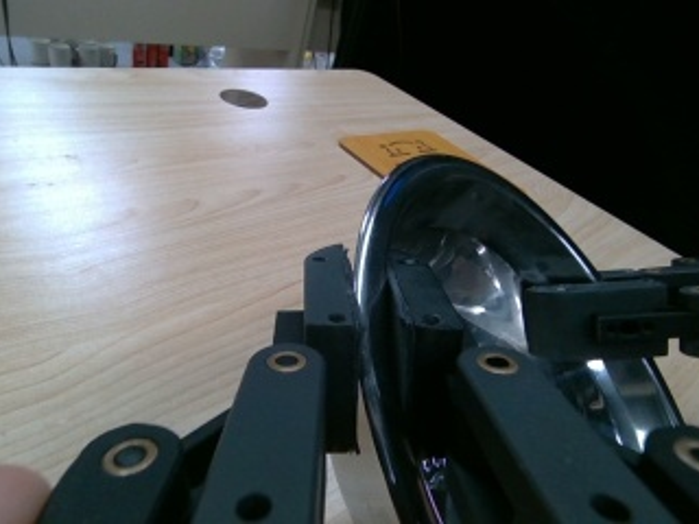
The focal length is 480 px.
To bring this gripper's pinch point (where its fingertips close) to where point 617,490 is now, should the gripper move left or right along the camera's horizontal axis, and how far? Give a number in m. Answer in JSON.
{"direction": "right", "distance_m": 0.025}

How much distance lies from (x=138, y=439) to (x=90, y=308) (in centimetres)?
19.2

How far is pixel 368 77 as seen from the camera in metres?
0.645

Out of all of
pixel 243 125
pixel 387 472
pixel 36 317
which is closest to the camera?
pixel 387 472

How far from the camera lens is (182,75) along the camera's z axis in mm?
488

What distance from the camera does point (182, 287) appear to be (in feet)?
0.828

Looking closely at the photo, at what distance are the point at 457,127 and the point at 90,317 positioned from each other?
1.565 ft

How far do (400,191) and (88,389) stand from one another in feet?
0.506

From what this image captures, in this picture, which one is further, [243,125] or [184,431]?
[243,125]

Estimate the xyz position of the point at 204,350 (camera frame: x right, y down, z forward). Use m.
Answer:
(-0.070, 0.043, 0.224)

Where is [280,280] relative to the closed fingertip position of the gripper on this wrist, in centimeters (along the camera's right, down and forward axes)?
(-4.4, 0.3, 16.5)

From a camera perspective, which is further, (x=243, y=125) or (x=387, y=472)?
(x=243, y=125)

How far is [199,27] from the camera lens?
150.2 cm

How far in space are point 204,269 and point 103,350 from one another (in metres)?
0.075

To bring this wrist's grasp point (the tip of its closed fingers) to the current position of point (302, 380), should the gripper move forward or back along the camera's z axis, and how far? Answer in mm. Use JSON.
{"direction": "back", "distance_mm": 46}

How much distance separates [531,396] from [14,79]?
1.571 feet

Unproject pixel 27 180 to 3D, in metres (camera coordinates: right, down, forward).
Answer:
(-0.203, -0.052, 0.285)

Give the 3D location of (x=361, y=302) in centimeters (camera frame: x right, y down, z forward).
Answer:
(0.2, 0.8, 9.4)

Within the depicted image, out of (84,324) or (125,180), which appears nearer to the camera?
(84,324)

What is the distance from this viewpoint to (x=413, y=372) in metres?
0.081

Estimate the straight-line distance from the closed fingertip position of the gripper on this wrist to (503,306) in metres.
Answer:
0.085

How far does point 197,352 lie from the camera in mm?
222

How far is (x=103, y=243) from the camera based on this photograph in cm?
26.1

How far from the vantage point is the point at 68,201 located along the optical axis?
0.281 m

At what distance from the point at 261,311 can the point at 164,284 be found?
0.176 ft

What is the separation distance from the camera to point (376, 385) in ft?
0.280

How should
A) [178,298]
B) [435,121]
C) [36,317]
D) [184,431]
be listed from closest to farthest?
1. [184,431]
2. [36,317]
3. [178,298]
4. [435,121]
